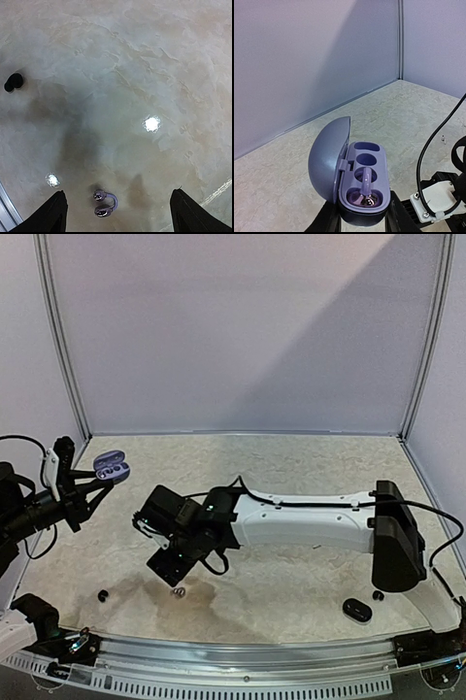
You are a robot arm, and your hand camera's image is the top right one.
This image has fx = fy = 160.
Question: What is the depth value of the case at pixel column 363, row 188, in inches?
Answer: ~3.0 inches.

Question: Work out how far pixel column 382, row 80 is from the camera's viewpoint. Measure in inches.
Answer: ~37.1 inches.

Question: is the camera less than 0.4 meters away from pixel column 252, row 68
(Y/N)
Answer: N.

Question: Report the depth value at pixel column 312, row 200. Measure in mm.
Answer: ~374 millimeters.

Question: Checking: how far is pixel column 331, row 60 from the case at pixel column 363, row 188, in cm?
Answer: ~66.8 centimeters.

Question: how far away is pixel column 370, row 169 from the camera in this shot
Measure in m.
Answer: ~0.086 meters.

